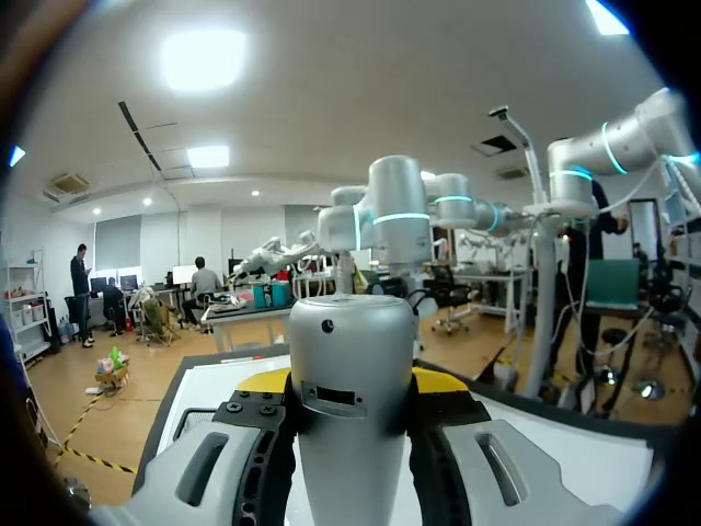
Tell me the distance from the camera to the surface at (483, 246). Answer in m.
3.43 m
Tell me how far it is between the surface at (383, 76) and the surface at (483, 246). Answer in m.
2.99 m
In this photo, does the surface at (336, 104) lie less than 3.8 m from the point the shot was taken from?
Yes
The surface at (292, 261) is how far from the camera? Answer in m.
1.66 m
